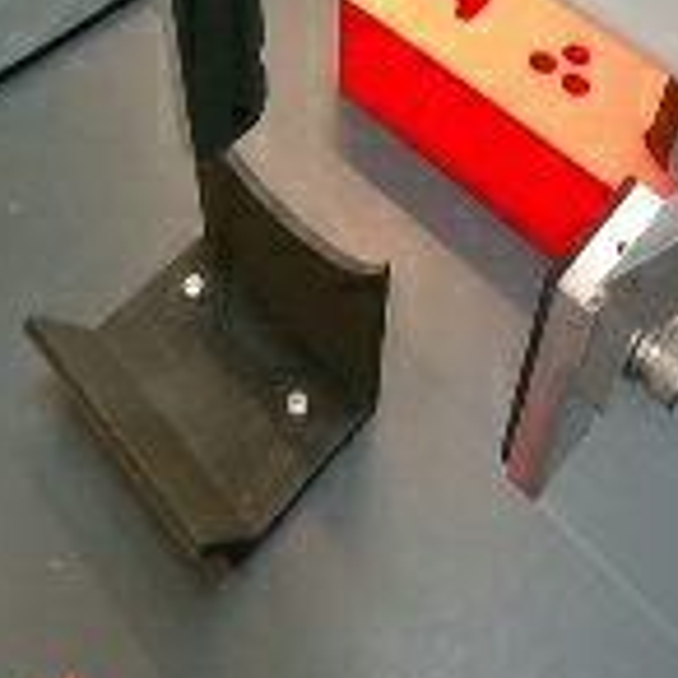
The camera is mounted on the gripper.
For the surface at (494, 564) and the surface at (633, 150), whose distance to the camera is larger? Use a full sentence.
Ranking the surface at (494, 564) and the surface at (633, 150) by depth, the farther comes out as the surface at (633, 150).
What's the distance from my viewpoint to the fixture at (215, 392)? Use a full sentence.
In camera coordinates, the fixture at (215, 392) has a depth of 0.337 m.
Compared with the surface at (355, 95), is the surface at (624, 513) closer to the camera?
yes
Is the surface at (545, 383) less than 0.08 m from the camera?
no
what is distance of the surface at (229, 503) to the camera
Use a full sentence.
The surface at (229, 503) has a depth from the camera of 0.309 m.
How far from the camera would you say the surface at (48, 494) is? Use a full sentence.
In camera coordinates, the surface at (48, 494) has a depth of 0.318 m.
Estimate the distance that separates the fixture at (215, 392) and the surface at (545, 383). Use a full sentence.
The 3D distance between the fixture at (215, 392) and the surface at (545, 383) comes to 0.236 m.
